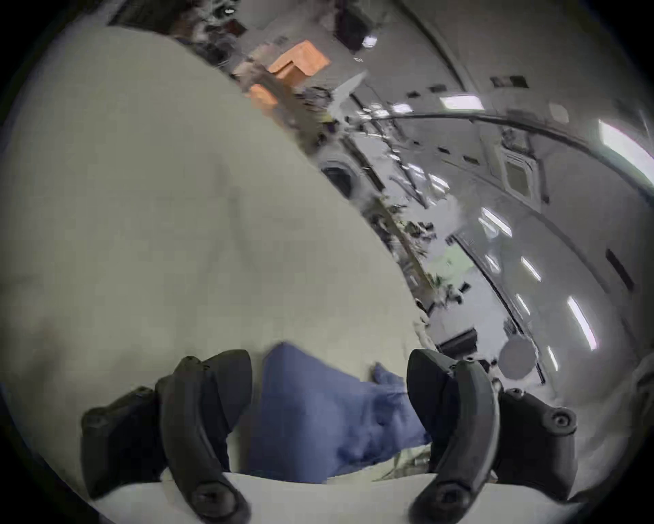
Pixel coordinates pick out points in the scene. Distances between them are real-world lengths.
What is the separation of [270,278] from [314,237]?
7.33 inches

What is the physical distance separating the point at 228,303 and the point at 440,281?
15.408 feet

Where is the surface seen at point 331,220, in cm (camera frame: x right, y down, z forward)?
(1.4, -12.5, 57.6)

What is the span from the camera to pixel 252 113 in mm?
550

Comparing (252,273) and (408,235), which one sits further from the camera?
(408,235)

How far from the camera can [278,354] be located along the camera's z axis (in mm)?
168

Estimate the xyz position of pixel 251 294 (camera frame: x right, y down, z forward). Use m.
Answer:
(-0.079, 0.033, 0.190)

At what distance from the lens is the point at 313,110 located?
128.4cm

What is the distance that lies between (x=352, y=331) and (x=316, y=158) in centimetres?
142.6

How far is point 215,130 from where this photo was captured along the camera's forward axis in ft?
0.898

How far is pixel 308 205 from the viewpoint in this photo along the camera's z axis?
0.474m

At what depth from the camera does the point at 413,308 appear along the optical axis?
1001 mm

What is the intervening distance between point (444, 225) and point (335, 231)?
24.115 ft

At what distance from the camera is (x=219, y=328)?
0.462ft

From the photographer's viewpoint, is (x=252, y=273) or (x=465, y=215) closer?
(x=252, y=273)

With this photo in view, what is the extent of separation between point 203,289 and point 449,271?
5.753m

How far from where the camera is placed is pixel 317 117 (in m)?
1.357

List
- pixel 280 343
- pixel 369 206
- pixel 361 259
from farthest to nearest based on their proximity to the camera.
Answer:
pixel 369 206, pixel 361 259, pixel 280 343

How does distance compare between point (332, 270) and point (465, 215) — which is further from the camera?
point (465, 215)

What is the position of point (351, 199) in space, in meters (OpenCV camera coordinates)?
(0.213, -0.553, 1.636)

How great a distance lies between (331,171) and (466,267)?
484.6 centimetres

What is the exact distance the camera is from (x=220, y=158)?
25.3 centimetres

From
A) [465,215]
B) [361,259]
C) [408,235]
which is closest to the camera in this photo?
[361,259]
